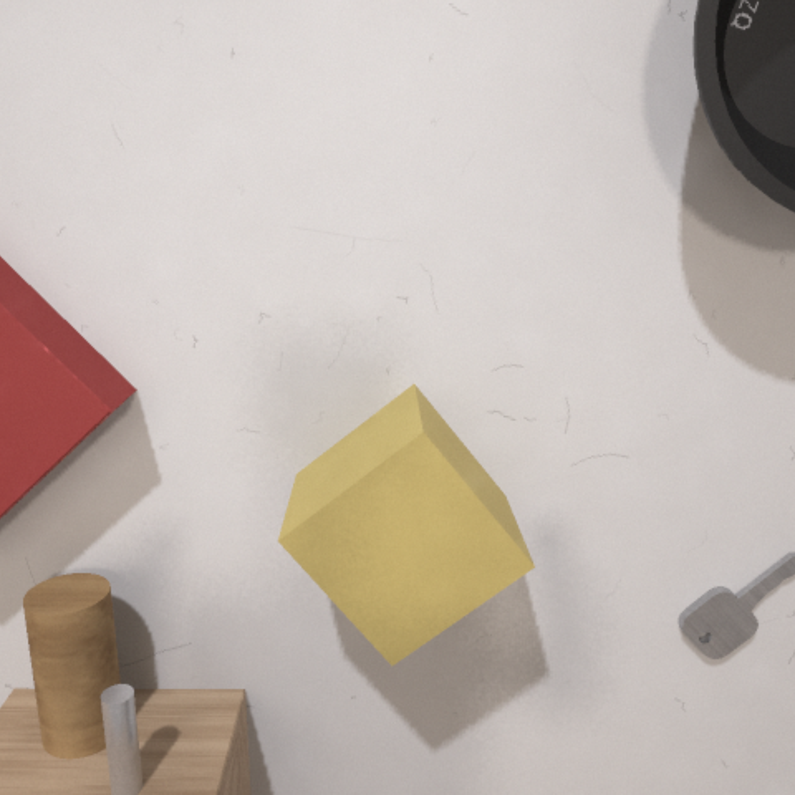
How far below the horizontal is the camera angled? 74°
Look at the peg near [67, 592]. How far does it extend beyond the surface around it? 5 centimeters
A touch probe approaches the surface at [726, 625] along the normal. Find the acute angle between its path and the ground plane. 90°
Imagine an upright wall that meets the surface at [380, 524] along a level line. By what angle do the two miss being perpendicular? 0°
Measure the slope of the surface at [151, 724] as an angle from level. 90°
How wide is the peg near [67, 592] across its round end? 2 centimeters
